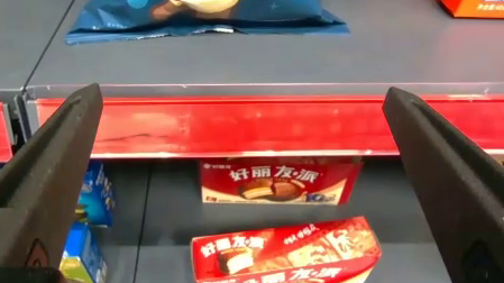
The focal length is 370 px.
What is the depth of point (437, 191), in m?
0.09
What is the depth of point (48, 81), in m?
0.24
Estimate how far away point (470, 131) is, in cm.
25.0
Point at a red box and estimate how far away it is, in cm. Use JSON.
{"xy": [289, 250], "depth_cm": 48.0}
